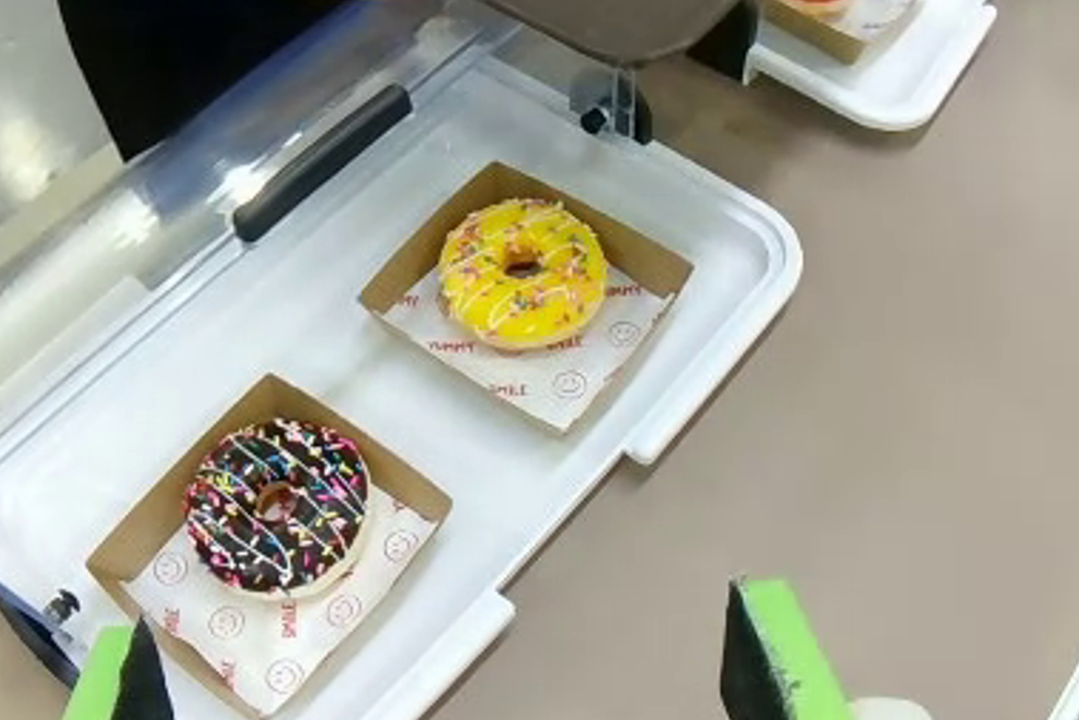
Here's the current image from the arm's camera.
How wide do my fingers need to spread to hold the yellow donut at pixel x=525, y=274?
Answer:
3.7 inches
The yellow donut at pixel x=525, y=274 or the sprinkled donut at pixel x=277, y=502, farther from camera?
Answer:
The yellow donut
What's the range from the camera to the white tray at pixel x=29, y=507?
Answer:
21.6 inches
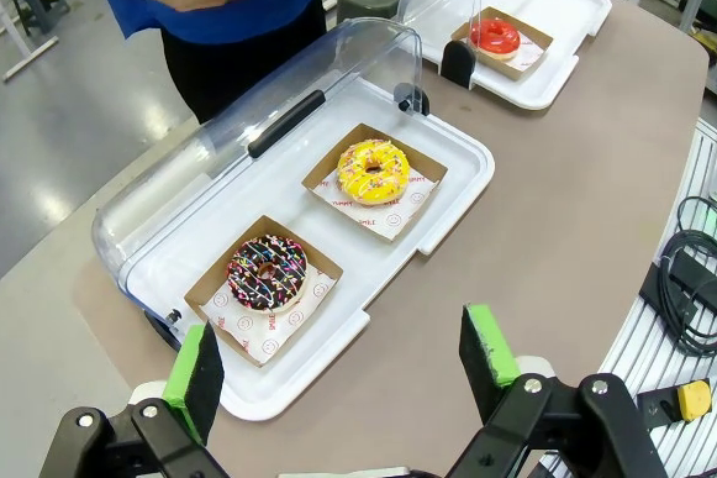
The sprinkled chocolate donut at pixel x=267, y=271 or the yellow donut at pixel x=374, y=168, farther from camera?
Answer:
The yellow donut
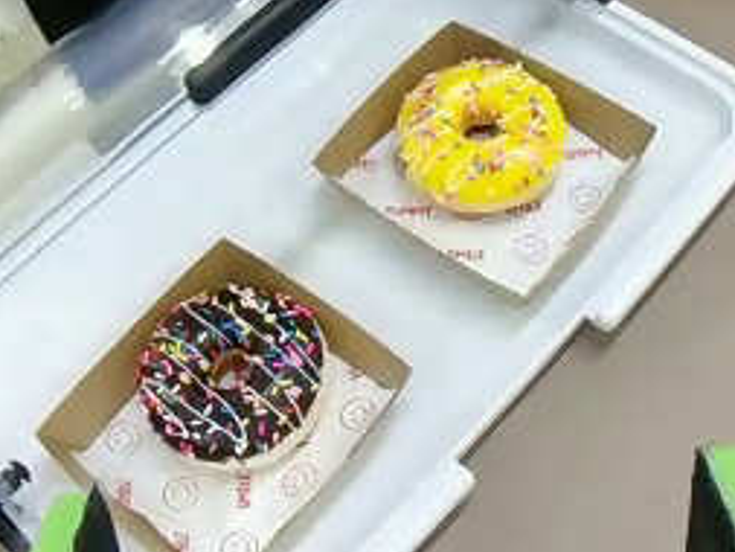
The sprinkled chocolate donut at pixel x=233, y=358 or the yellow donut at pixel x=477, y=129, farther from camera?
Answer:
The yellow donut
